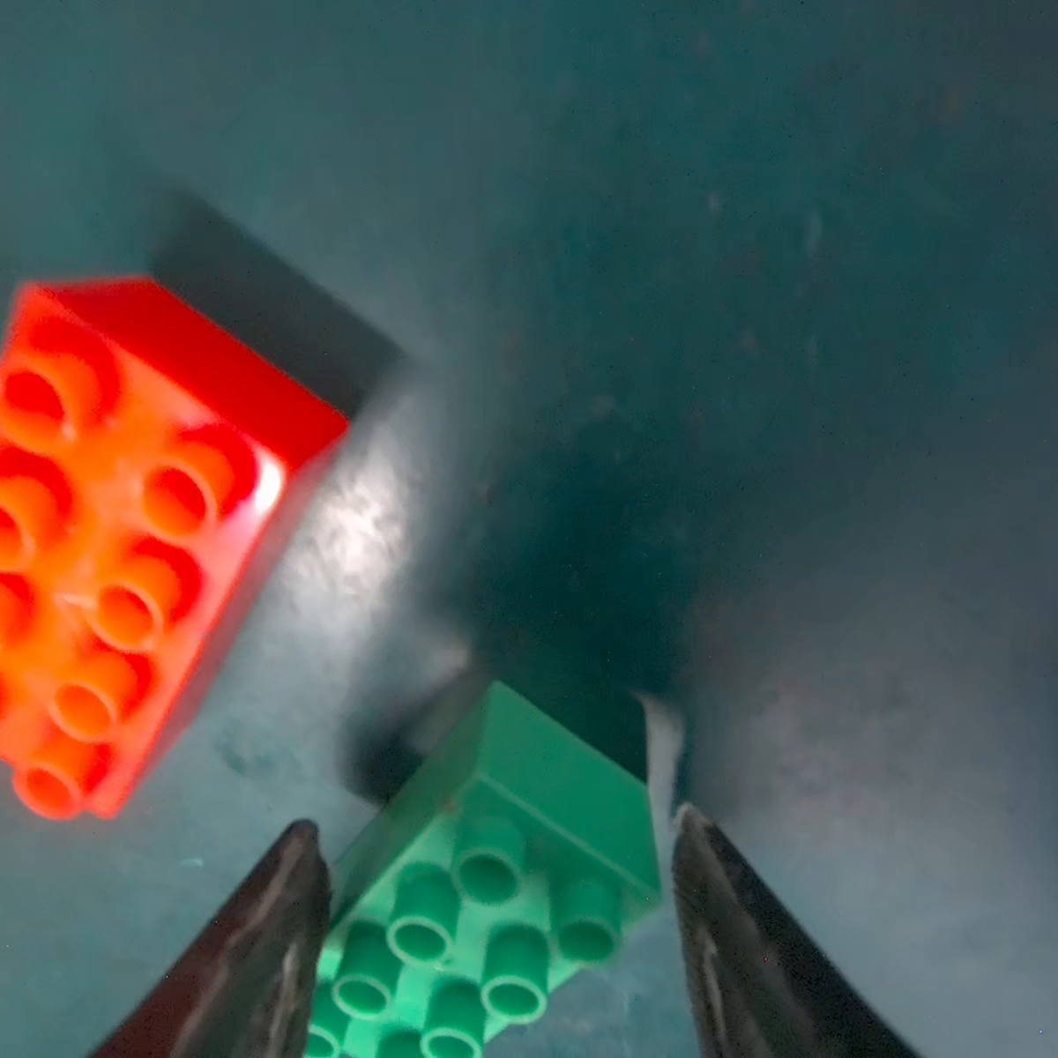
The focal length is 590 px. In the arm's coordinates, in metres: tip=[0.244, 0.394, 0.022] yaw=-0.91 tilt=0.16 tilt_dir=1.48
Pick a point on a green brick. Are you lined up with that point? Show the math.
Green brick: at (499, 879)
Spot straight below the gripper: (482, 860)
Gap right in the picture ~ 0.004 m
Gap up in the picture ~ 0.011 m, ignoring height (the point only appears below the landing spot because of the viewpoint)
Picture right, in the arm's axes = (cos(yaw), sin(yaw)) = (cos(-0.91), sin(-0.91)) = (0.614, -0.790)
Picture up, in the arm's axes = (-sin(yaw), cos(yaw)) = (0.790, 0.614)
Move = gap right * picture right + gap up * picture up = 0.004 * (0.614, -0.790) + 0.011 * (0.790, 0.614) = (0.011, 0.004) m
Target = tip + move = (0.244, 0.394) + (0.011, 0.004) = (0.255, 0.398) m
Length of the move = sqrt(0.011**2 + 0.004**2) = 0.012 m
Lined up (within 0.02 m)? 0.012 < 0.02, so yes
